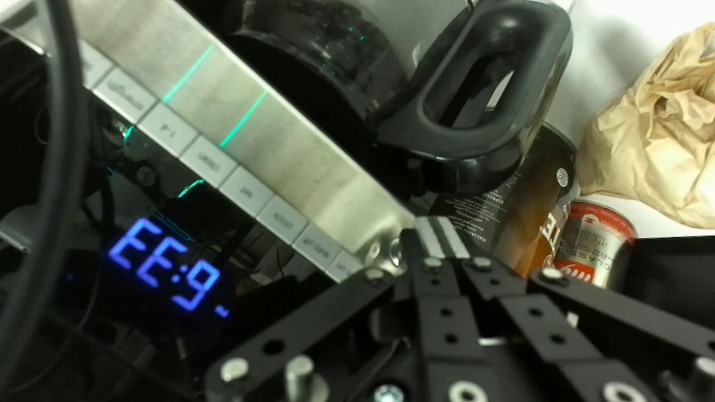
I'd like the distance from the camera to the spot at pixel (117, 179). Tell me briefly.
The depth of the spot at pixel (117, 179) is 0.132 metres.

Tell me which of the spot at pixel (546, 344) and the spot at pixel (511, 39) sits nearer to the lens. Use a full sentence.
In the comparison between the spot at pixel (546, 344) and the spot at pixel (511, 39), the closer to the camera is the spot at pixel (546, 344).

Find the real distance, not the image one, between the spot at pixel (184, 108) and the spot at pixel (354, 313). Use a full sentence.
distance from the spot at pixel (184, 108) to the spot at pixel (354, 313) is roughly 0.093 metres

What's the depth of the spot at pixel (184, 108) in this frame? Use a full sentence.
The spot at pixel (184, 108) lies at roughly 0.142 metres from the camera.

How much farther away does the spot at pixel (117, 187) sit than the spot at pixel (354, 313)? Use a full sentence.
Along the optical axis, the spot at pixel (117, 187) lies beyond the spot at pixel (354, 313) by 0.027 metres.

Depth of the spot at pixel (495, 242) from the viewer? Answer in a sentence.
The camera's distance to the spot at pixel (495, 242) comes out to 0.342 metres.

